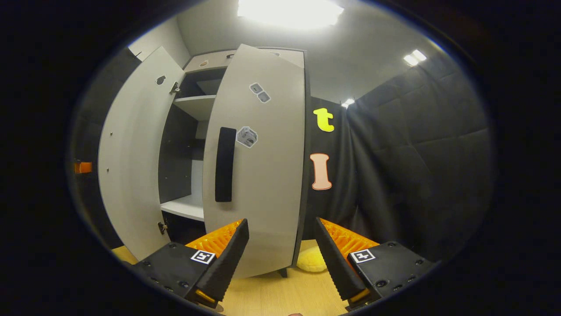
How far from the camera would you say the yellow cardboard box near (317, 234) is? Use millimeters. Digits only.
not in view
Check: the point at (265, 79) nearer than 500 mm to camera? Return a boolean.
true
